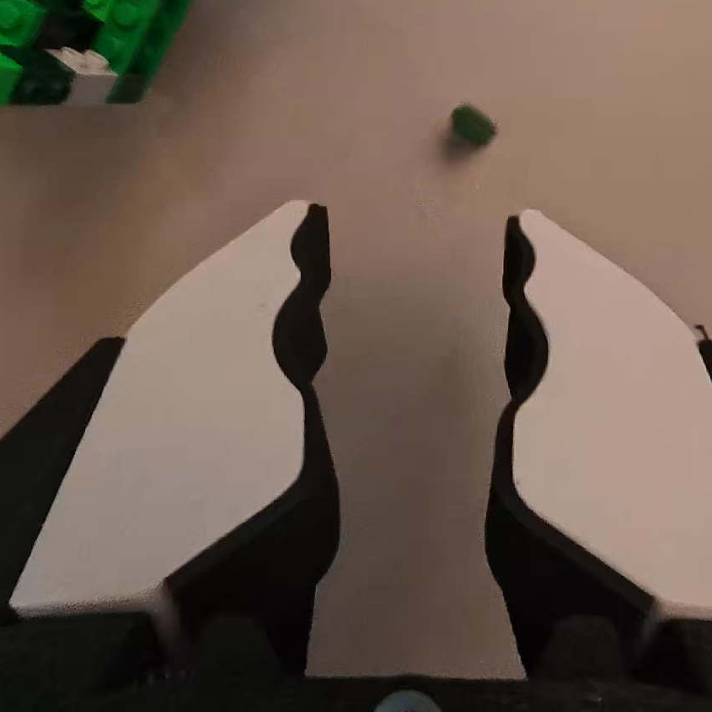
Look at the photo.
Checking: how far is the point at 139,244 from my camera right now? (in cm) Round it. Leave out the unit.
20
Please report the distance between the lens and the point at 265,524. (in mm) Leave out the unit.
72
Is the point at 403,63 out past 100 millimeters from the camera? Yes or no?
yes
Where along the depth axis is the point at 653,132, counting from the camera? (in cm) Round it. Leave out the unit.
18
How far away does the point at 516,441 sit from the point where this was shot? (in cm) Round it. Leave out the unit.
8
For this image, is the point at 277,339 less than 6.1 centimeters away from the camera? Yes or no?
no
